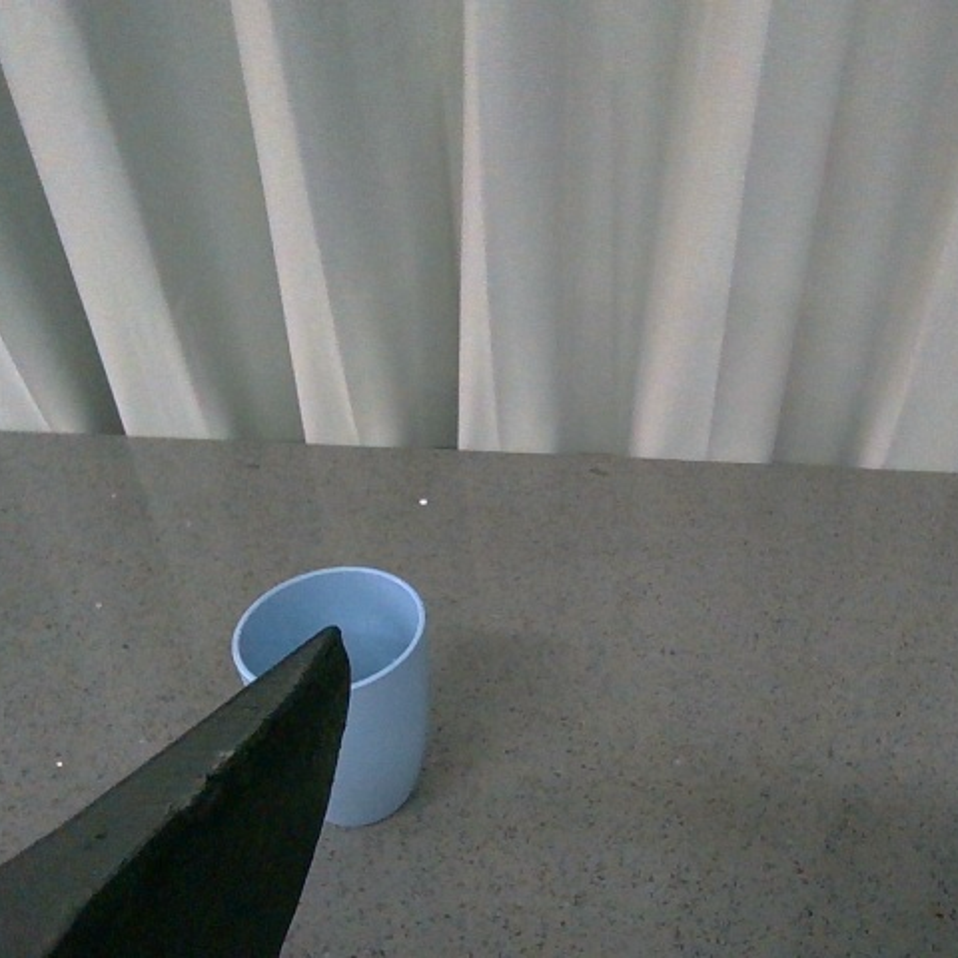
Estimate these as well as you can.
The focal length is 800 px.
Align with the blue cup at (x=376, y=609): left or right?
left

What's the approach distance from the fingertips to the blue cup at (x=376, y=609) (inches)? Number only.
8.6

